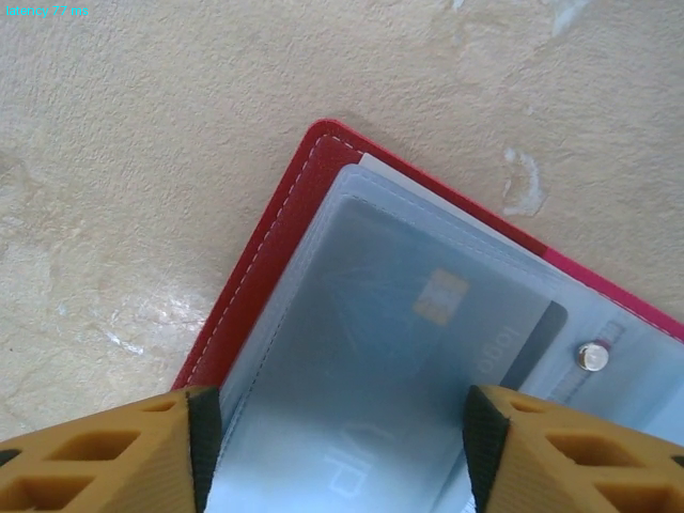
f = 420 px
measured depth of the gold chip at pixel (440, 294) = 3.6 in
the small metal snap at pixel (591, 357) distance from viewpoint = 3.7 in
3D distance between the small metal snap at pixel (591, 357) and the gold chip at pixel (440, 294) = 1.5 in
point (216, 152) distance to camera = 3.9 in
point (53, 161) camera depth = 4.0 in
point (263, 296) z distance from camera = 3.9 in
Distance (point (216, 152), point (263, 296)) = 1.4 in
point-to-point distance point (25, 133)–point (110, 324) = 2.0 in
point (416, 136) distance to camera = 3.6 in
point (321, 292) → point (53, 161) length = 2.9 in
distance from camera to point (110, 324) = 4.3 in
